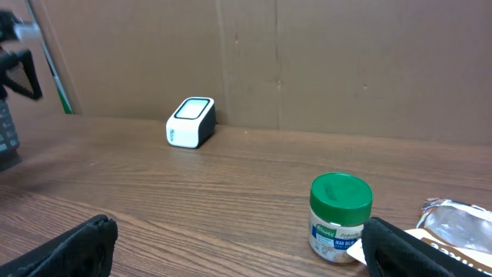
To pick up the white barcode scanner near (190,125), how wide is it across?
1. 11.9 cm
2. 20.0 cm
1
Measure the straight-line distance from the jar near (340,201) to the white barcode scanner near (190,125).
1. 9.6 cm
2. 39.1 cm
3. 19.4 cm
2
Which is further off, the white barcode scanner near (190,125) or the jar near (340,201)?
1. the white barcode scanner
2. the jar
1
